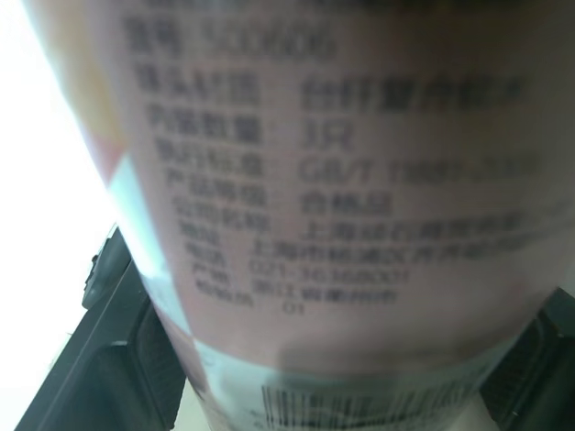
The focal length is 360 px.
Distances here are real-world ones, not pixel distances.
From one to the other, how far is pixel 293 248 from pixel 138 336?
1.26 inches

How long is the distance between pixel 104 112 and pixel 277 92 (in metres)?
0.022

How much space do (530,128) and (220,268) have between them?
0.039 m

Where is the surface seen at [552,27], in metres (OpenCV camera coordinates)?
(0.023, -0.016, 0.031)

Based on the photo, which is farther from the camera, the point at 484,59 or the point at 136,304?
the point at 136,304

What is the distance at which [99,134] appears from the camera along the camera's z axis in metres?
0.045

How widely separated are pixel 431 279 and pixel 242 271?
0.024 metres

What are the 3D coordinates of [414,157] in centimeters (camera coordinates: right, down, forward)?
(1.3, -0.6, 3.6)

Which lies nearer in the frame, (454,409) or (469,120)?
(469,120)

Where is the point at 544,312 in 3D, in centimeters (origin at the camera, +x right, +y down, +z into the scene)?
(4.1, 1.5, 5.6)

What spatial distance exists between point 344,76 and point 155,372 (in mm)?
56

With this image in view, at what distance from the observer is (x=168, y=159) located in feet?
0.137

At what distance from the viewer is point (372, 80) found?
0.033m

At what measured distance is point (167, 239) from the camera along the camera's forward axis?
0.162 feet

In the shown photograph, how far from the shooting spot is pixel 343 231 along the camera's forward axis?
4.1 cm

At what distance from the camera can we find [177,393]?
0.068m

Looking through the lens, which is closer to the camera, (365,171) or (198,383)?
(365,171)

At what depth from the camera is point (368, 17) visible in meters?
0.031

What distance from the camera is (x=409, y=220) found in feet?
0.132

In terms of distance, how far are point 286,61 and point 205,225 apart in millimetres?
22

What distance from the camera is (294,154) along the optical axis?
3.7cm
